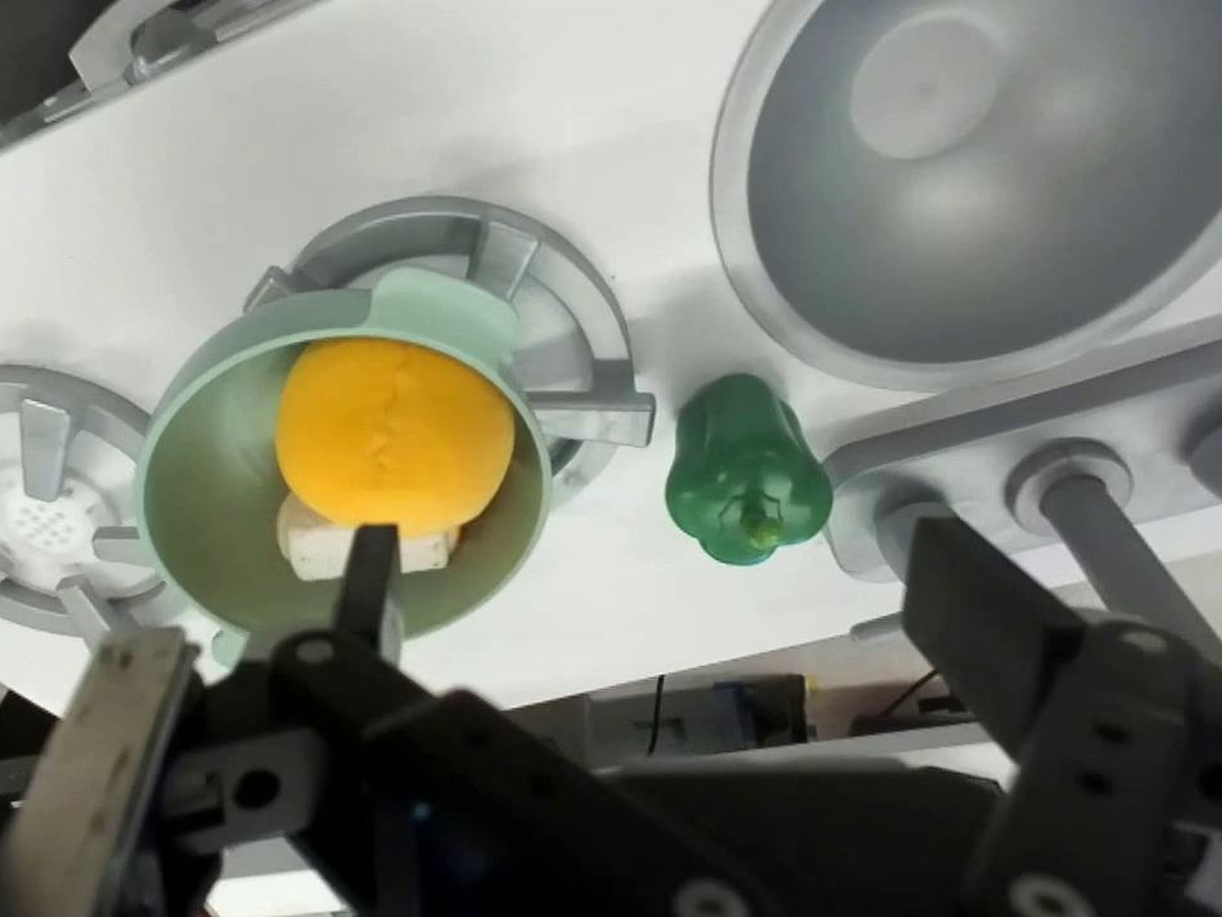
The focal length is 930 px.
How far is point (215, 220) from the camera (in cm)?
29.4
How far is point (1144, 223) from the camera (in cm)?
28.7
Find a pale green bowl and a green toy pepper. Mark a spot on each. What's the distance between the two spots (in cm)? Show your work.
Pale green bowl: at (211, 488), depth ≈ 28.1 cm
Green toy pepper: at (749, 485), depth ≈ 27.8 cm
Offset in the image plane ≈ 16.1 cm
Depth offset = 28.1 - 27.8 = 0.3 cm
Straight-line distance = sqrt(offset in the image plane^2 + depth offset^2) = sqrt(16.1^2 + 0.3^2) = 16.1 cm
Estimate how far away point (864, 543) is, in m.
0.34
